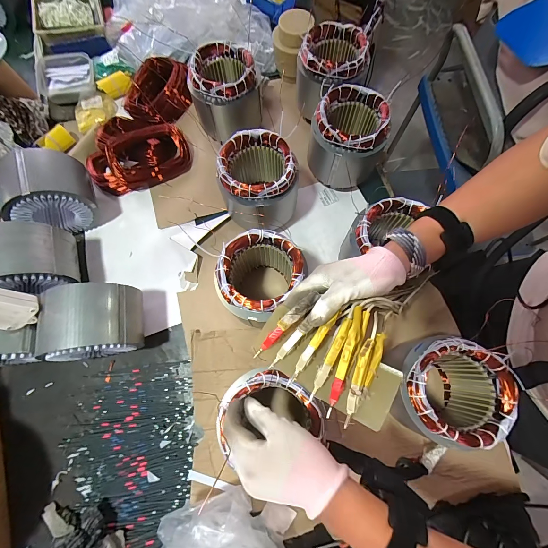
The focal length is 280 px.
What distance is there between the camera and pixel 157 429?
530mm

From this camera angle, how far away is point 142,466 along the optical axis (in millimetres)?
514

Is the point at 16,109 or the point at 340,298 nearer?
the point at 340,298

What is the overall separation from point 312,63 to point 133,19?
0.586 m

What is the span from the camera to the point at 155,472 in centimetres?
51.2

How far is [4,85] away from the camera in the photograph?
0.721 meters

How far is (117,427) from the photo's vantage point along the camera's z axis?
1.747ft

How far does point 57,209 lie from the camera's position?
56.9 centimetres

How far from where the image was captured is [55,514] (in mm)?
490

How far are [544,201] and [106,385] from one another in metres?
0.758

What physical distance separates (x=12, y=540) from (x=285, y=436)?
572mm

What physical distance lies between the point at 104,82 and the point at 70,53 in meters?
0.167

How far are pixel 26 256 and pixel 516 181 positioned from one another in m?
0.737

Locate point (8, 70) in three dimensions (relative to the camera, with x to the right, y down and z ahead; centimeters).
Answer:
(-66.1, -50.7, 70.6)

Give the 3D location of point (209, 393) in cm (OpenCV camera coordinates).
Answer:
(-12.4, 23.1, 54.7)

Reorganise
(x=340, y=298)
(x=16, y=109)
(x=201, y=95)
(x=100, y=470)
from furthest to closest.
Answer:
1. (x=16, y=109)
2. (x=201, y=95)
3. (x=100, y=470)
4. (x=340, y=298)

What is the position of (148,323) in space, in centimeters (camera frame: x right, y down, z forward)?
(-26.0, 10.2, 58.5)

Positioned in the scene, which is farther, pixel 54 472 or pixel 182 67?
pixel 182 67

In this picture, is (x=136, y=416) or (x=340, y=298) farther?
(x=136, y=416)

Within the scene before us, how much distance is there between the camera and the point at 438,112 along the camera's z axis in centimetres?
90.2

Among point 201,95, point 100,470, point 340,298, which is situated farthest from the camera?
point 201,95

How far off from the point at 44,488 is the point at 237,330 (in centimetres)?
43.8

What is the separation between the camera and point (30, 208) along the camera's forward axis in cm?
54.3
